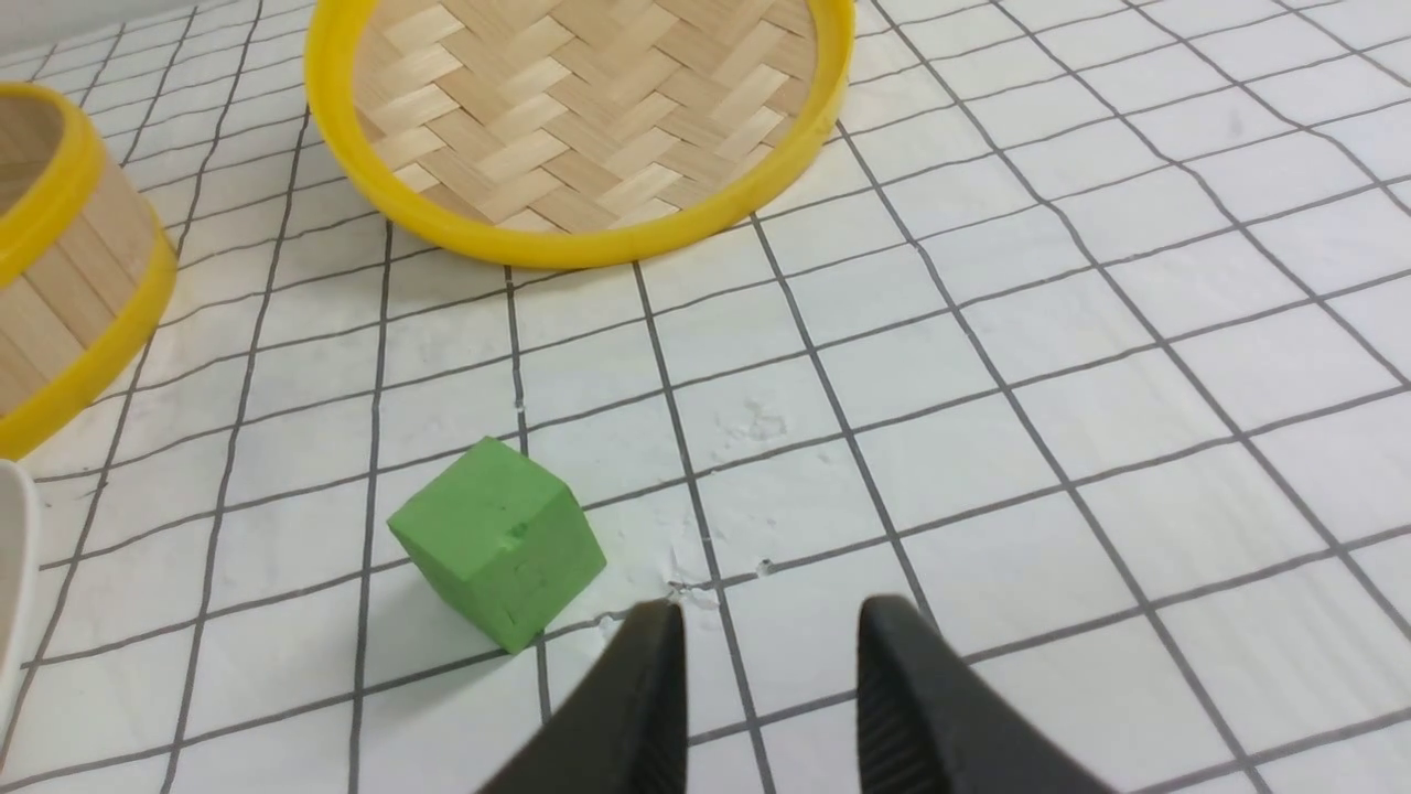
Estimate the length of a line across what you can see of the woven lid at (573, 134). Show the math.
Actual size ≈ 19.5 cm
Edges: (325, 134), (829, 134)
Size in the image = 829 - 325 = 504 px
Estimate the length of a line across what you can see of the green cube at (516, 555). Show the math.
Actual size ≈ 4.7 cm
Edges: (442, 472), (563, 607)
Size in the image = sqrt((563 - 442)^2 + (607 - 472)^2) = 181 px
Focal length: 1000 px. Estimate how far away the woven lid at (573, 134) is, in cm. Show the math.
Depth = focal length * actual size / size in the image = 1000 * 19.5 / 504 = 38.7 cm
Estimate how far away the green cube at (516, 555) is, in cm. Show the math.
Depth = focal length * actual size / size in the image = 1000 * 4.7 / 181 = 26.0 cm
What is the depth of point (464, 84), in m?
0.429
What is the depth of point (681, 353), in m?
0.330
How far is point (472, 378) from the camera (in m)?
0.341
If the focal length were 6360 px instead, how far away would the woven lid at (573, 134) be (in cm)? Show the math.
Depth = focal length * actual size / size in the image = 6360 * 19.5 / 504 = 246.1 cm
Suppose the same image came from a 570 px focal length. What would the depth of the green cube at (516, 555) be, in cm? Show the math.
Depth = focal length * actual size / size in the image = 570 * 4.7 / 181 = 14.8 cm
